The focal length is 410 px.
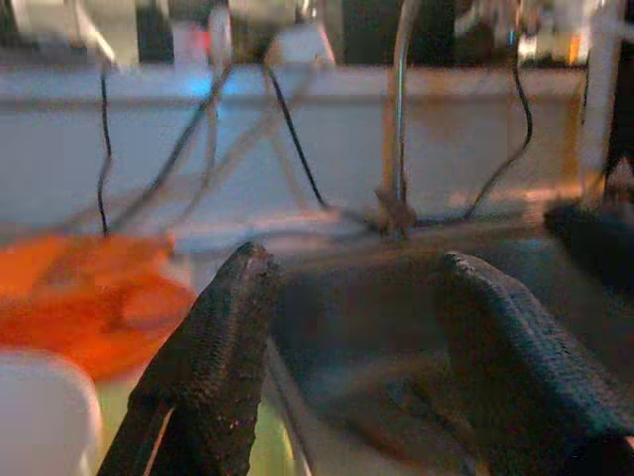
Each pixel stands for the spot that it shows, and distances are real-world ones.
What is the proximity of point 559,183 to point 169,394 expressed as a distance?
802 millimetres

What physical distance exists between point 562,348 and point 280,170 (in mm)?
511

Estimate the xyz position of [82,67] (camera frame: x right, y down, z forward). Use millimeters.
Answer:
(-260, -188, 436)

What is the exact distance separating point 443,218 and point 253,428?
0.61 meters

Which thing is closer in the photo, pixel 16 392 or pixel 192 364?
pixel 192 364

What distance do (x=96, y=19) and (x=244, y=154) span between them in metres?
0.24

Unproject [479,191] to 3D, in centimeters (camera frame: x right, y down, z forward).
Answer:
(26.6, -7.8, 66.3)

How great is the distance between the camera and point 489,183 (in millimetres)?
664

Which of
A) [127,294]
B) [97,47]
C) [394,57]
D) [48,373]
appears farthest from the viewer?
[394,57]

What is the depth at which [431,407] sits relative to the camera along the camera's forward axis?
495mm

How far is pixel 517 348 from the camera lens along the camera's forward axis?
6.6 centimetres

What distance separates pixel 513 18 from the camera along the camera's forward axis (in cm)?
58.7

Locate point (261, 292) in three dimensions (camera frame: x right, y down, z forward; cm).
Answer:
(-1.3, 1.2, 8.9)

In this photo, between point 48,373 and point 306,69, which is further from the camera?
point 306,69

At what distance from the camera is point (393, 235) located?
57.7 cm

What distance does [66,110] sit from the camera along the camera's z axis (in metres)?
0.45

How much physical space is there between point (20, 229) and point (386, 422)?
483mm

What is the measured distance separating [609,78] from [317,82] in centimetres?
42.2

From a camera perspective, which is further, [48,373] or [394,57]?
[394,57]

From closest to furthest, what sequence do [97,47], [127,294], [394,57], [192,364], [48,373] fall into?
[192,364], [48,373], [127,294], [97,47], [394,57]

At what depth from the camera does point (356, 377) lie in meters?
0.52

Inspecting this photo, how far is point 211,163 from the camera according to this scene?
1.703ft

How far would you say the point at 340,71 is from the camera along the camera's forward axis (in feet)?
1.72
